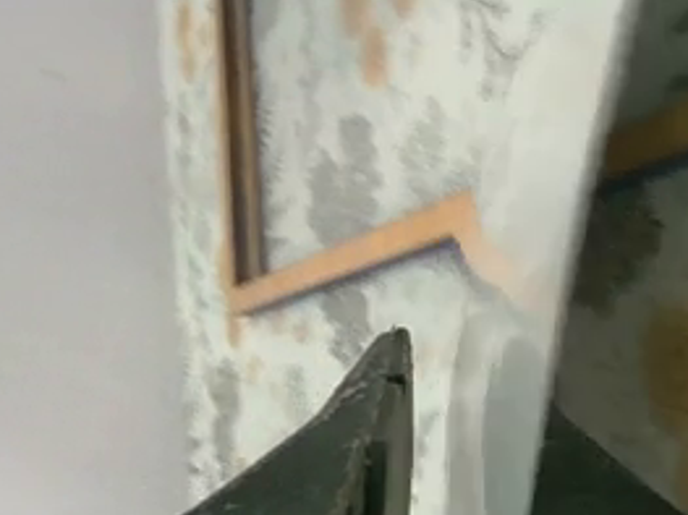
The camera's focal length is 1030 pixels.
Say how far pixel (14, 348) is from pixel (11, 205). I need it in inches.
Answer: They're about 4.3 inches apart.
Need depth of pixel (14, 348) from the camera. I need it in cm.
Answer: 77.1 centimetres, roughly.
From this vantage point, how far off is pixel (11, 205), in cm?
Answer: Pixel (11, 205) sits about 79.6 centimetres away.
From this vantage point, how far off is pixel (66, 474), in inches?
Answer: 30.1 inches, roughly.
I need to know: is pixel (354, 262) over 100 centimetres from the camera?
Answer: no
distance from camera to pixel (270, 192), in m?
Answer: Looks like 0.630 metres.
